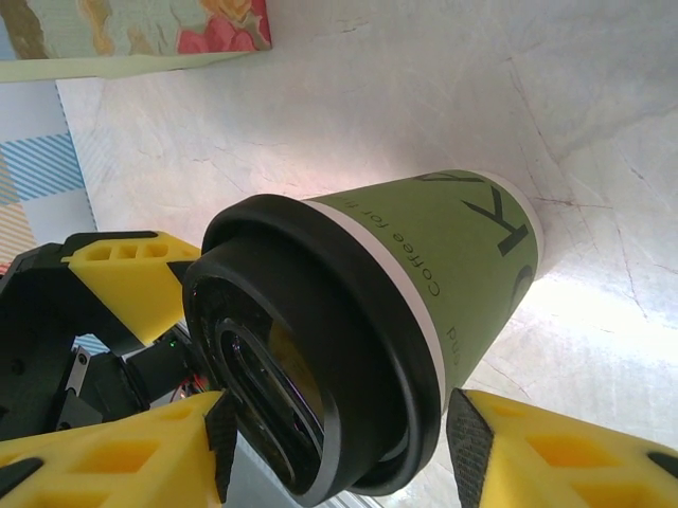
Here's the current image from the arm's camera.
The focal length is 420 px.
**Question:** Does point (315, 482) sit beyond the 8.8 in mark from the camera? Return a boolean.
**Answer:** False

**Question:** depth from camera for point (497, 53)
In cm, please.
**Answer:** 15.5

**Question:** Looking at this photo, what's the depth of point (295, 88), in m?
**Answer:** 0.235

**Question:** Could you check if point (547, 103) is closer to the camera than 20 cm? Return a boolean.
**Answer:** True

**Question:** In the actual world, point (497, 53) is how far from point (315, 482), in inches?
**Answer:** 6.2

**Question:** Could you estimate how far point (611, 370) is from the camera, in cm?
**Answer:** 16.5

